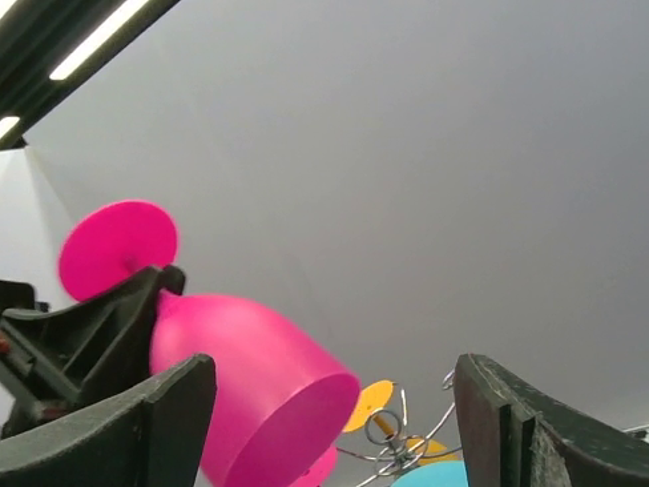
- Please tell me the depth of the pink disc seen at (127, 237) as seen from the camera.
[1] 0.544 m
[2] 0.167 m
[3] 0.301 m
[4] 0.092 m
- [3] 0.301 m
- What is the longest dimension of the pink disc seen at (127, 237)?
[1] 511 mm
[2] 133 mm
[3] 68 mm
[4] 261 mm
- [3] 68 mm
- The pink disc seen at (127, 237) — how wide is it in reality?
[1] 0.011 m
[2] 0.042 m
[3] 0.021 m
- [2] 0.042 m
